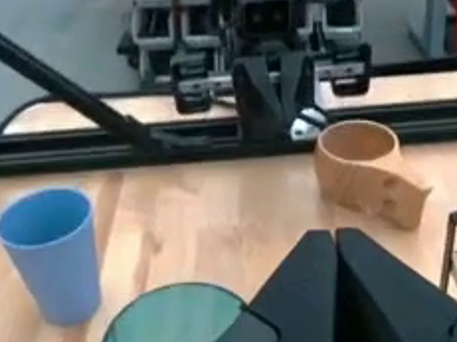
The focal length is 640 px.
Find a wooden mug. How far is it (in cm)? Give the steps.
Location: (368, 167)
Edges: (315, 148), (430, 191)
Apparent span = √((430 - 315)² + (191 - 148)²) = 123 px
True span ≈ 12.8 cm
Distance = focal length · true span / apparent span = 640 · 12.8 / 123 = 66.6 cm
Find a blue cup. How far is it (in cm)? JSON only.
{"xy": [52, 252], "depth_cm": 51.8}
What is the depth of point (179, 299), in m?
0.39
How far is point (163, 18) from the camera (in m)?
2.50
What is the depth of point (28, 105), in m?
0.93
